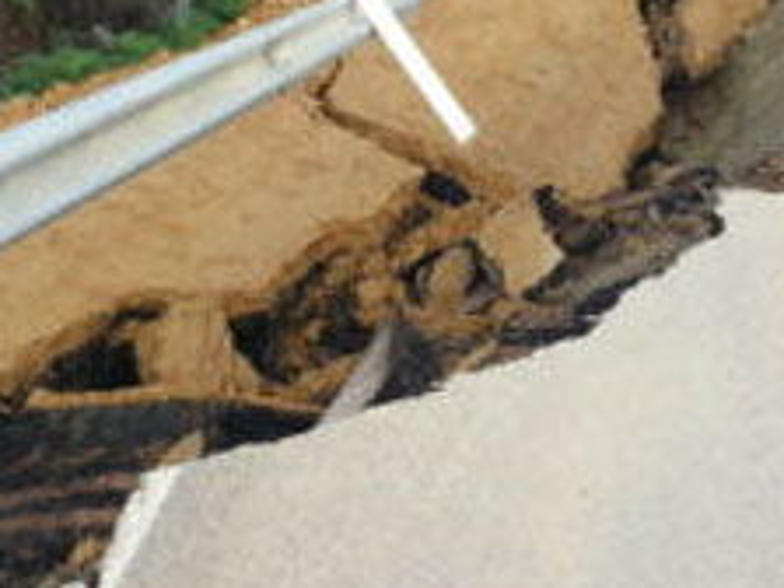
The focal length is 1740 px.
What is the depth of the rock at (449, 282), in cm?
757.8
